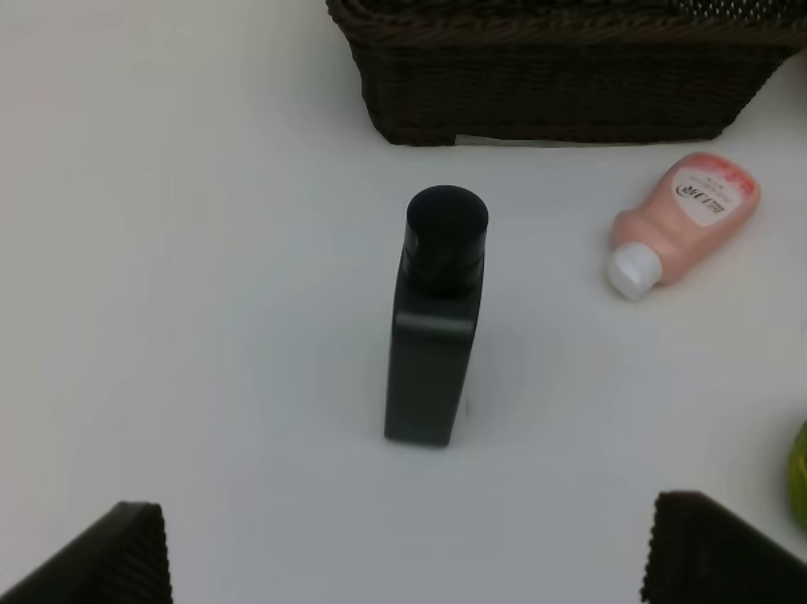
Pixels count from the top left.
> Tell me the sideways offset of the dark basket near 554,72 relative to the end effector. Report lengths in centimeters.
9.7 centimeters to the right.
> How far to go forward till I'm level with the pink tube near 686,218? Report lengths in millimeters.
348 millimeters.
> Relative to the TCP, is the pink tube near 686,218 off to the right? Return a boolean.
True
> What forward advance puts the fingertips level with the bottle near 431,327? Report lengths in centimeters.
18.9 centimeters.
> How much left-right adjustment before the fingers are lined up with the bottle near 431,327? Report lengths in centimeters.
1.5 centimeters to the right.
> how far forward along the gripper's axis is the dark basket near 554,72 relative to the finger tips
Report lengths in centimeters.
39.4 centimeters.
